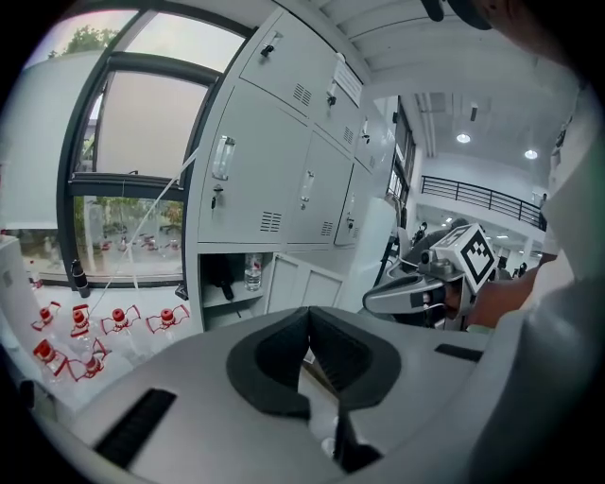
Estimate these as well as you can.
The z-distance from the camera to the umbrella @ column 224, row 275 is 0.56 meters.
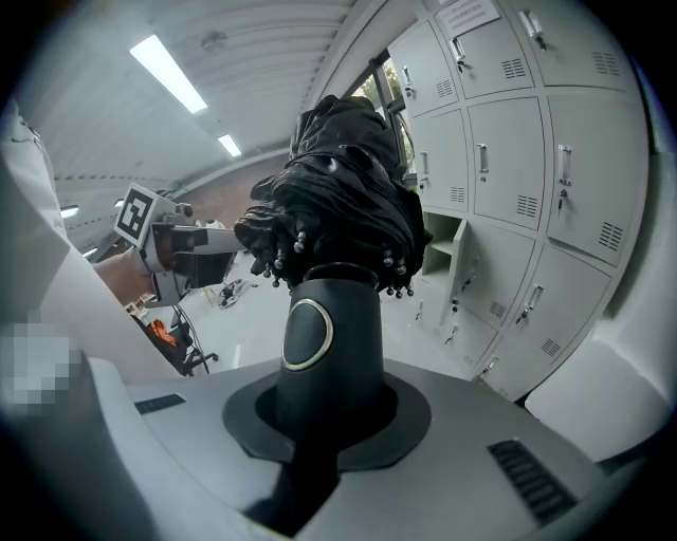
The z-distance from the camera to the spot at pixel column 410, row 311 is 1.41 meters.
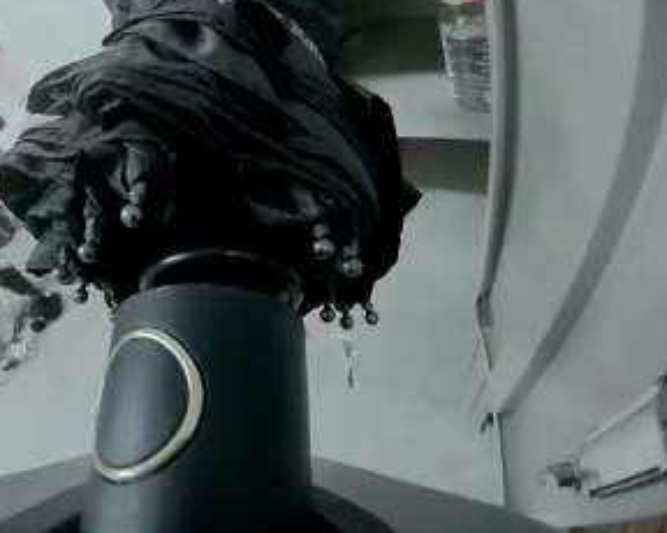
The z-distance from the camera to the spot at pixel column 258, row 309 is 0.08 meters.
